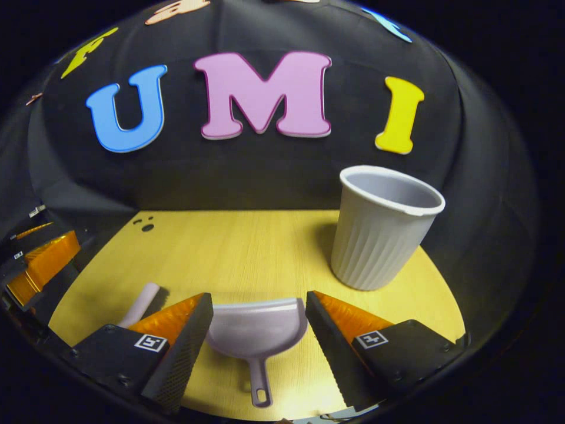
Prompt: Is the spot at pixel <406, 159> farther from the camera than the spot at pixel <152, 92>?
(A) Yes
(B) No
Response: A

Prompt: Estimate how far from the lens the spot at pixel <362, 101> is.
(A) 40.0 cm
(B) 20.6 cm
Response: A

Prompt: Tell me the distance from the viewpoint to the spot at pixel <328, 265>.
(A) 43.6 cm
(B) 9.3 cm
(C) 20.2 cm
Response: A

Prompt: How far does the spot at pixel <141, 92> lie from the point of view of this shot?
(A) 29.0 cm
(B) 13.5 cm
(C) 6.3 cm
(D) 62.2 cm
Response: A

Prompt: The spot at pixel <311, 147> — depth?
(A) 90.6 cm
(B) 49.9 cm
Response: B

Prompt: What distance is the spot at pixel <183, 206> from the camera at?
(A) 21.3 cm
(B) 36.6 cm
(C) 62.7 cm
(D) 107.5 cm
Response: C

